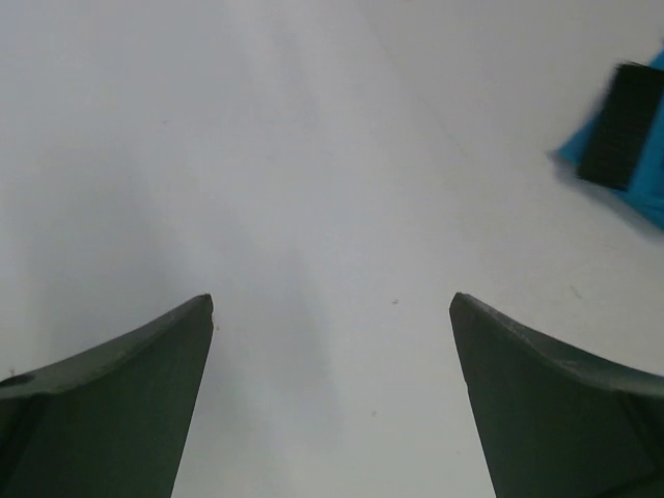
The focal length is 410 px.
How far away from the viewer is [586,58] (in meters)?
0.292

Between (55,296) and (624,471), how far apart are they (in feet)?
1.060

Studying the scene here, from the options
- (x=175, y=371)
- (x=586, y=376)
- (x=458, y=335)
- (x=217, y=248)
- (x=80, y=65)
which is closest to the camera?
(x=586, y=376)

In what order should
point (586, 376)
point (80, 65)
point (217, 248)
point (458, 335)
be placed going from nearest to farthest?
point (586, 376) → point (458, 335) → point (217, 248) → point (80, 65)

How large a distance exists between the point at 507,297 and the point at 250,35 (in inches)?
10.60

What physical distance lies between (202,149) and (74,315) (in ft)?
0.479

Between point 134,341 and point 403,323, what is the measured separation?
0.190m

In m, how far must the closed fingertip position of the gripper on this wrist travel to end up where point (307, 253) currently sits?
0.127

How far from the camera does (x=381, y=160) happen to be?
0.934 feet

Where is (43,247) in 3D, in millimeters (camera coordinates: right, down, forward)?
(-210, -2, 285)

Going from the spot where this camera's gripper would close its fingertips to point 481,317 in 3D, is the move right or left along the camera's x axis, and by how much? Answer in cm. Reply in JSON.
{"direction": "right", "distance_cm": 4.5}

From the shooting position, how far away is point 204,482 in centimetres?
24.9

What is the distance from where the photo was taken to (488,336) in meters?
0.113

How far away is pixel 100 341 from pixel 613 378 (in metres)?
0.291

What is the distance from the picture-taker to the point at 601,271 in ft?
0.863

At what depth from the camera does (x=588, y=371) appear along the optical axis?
7.7 cm

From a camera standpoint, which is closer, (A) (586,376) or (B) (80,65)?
(A) (586,376)

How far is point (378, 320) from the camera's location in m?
0.264

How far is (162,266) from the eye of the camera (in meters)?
0.278

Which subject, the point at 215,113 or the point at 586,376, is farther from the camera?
the point at 215,113

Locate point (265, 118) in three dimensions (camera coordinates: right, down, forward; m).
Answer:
(-0.052, -0.096, 0.295)

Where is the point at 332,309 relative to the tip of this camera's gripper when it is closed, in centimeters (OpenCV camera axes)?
(-0.1, 2.1, 11.7)

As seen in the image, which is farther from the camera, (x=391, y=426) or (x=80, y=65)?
(x=80, y=65)

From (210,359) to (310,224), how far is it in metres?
0.112

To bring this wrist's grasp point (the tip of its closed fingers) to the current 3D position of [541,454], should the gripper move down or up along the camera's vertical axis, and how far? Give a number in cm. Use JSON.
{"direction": "down", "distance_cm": 2.6}

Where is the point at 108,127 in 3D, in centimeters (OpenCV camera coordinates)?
(-17.2, -9.3, 30.0)

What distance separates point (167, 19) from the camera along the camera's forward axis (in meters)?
0.315
